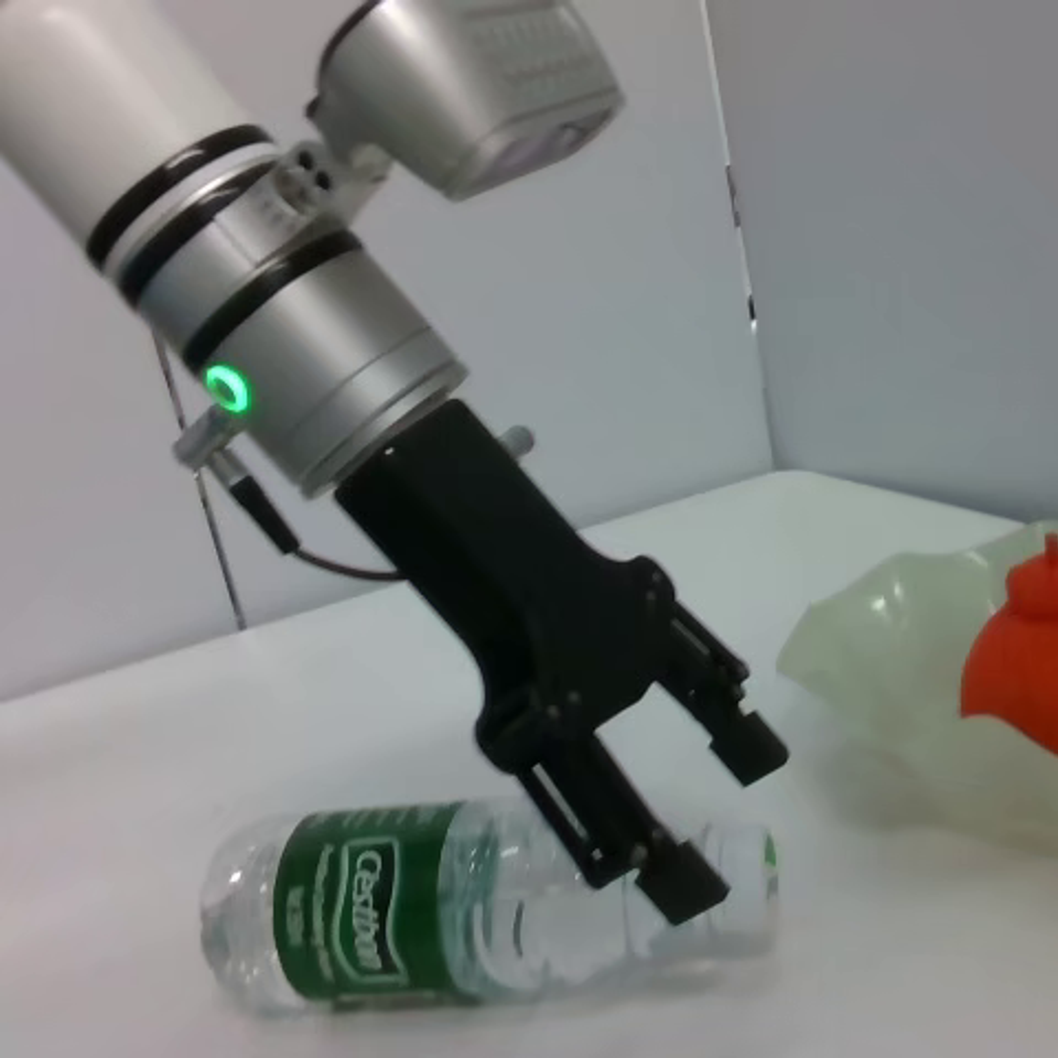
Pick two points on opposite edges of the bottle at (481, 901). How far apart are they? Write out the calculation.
Actual size ≈ 18.3 cm
Edges: (200, 917), (777, 885)
Size in pixels = √((777 − 200)² + (917 − 885)²) = 578 px
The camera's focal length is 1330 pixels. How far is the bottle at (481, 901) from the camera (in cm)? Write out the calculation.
Depth = focal length × actual size ÷ size in pixels = 1330 × 18.3 ÷ 578 = 42.1 cm
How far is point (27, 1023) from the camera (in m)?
0.451
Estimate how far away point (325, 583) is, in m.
0.887
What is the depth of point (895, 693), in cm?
55.1
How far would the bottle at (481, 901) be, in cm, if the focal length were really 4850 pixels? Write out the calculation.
Depth = focal length × actual size ÷ size in pixels = 4850 × 18.3 ÷ 578 = 153.6 cm
